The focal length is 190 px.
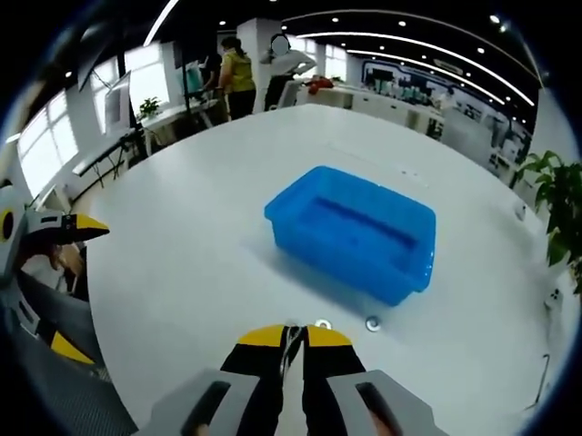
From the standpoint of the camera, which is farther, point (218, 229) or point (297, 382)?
point (218, 229)

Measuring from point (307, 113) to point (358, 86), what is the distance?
219.89 inches

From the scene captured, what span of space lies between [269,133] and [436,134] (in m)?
4.726

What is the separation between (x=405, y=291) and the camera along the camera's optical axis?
13.9 cm

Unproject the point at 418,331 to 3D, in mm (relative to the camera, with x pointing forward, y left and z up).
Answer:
(141, -124, -98)

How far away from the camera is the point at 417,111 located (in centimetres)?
169.1

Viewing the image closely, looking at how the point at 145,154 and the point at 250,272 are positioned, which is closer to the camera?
the point at 250,272

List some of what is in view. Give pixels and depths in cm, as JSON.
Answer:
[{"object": "washer", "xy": [372, 322], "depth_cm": 15.5}, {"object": "container", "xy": [355, 228], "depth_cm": 23.5}]

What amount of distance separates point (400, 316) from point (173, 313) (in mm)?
229

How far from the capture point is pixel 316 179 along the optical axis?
0.811 ft

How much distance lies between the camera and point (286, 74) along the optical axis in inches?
64.54

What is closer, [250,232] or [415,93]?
[250,232]

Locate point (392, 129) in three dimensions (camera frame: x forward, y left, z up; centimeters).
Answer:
(61.7, -39.8, 41.5)

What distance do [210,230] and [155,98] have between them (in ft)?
10.547

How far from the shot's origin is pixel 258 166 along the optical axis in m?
0.356

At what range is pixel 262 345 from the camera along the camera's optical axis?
0.076 metres

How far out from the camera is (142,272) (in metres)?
0.189

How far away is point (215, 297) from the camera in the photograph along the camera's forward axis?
0.174 m
